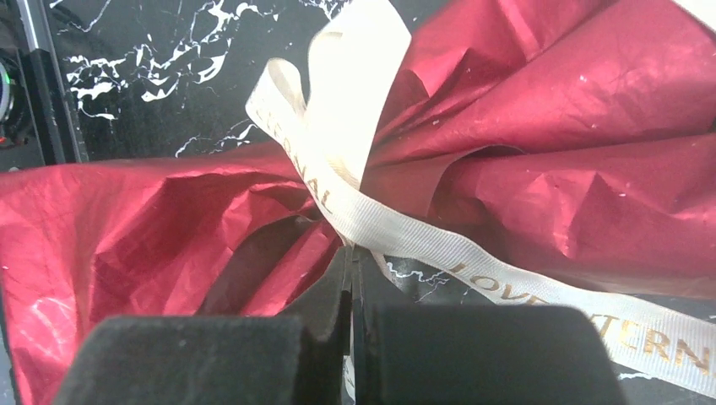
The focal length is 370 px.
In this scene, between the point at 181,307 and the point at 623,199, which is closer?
the point at 623,199

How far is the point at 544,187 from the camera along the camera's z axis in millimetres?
103

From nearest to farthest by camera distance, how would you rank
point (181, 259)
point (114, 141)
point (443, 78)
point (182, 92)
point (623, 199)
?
point (623, 199) → point (443, 78) → point (181, 259) → point (182, 92) → point (114, 141)

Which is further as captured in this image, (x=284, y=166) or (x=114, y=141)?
(x=114, y=141)

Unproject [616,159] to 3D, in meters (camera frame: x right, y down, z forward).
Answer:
(0.070, -0.013, 0.098)

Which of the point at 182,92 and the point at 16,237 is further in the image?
the point at 182,92

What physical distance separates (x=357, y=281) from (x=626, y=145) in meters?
0.09

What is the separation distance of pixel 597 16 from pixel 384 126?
8.0 cm

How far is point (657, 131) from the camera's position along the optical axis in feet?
0.36

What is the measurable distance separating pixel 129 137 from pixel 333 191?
9.19 inches

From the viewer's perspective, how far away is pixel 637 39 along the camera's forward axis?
10.9 centimetres

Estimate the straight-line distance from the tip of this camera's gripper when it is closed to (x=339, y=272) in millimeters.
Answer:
41

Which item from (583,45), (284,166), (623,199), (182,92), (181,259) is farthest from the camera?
(182,92)

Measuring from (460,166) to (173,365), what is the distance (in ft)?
0.36

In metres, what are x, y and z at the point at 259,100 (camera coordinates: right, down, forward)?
(-0.044, -0.047, 0.163)

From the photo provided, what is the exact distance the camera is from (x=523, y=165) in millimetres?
108

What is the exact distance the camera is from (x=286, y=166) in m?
0.16

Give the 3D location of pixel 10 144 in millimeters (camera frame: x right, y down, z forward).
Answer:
(-308, -55, 320)

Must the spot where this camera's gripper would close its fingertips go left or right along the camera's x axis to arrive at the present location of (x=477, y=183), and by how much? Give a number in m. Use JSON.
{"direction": "right", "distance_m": 0.045}

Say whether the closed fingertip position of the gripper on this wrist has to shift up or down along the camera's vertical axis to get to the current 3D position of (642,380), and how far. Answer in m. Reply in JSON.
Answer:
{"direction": "down", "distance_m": 0.068}

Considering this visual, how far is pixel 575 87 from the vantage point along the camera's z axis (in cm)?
11.7

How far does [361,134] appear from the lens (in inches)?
5.29

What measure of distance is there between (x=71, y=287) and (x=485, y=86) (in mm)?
203

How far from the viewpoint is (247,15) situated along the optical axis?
0.811ft

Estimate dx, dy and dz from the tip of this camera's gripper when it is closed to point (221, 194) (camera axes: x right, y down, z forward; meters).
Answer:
(-0.059, -0.023, 0.029)

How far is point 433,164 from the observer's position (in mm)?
128

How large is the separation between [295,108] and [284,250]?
0.07m
